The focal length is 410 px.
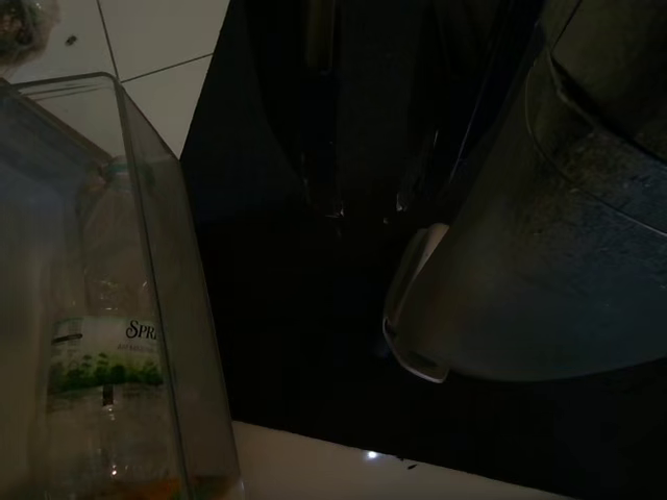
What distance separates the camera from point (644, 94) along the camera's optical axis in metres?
0.08

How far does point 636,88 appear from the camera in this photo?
78mm

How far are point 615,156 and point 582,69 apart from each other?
0.02m

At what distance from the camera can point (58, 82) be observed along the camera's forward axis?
26.4cm

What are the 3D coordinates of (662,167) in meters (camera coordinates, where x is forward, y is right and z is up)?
(0.083, 0.067, 0.020)

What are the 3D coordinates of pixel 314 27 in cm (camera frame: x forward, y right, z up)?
(6.3, -0.3, 3.6)

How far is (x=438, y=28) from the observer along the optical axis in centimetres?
6.6

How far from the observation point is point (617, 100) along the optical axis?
0.08 meters

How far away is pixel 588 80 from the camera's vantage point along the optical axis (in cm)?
8.2

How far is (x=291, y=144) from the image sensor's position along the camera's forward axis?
0.08 m

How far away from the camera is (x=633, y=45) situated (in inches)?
2.98

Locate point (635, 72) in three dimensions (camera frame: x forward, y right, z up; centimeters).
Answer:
(7.7, 5.7, 3.7)

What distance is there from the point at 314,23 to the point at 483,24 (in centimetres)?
2.6

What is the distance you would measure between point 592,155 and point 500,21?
1.57 inches

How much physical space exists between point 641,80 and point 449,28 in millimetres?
42

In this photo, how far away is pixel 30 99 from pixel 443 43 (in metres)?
0.31

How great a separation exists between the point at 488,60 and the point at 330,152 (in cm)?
3.2

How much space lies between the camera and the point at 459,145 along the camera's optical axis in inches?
3.06
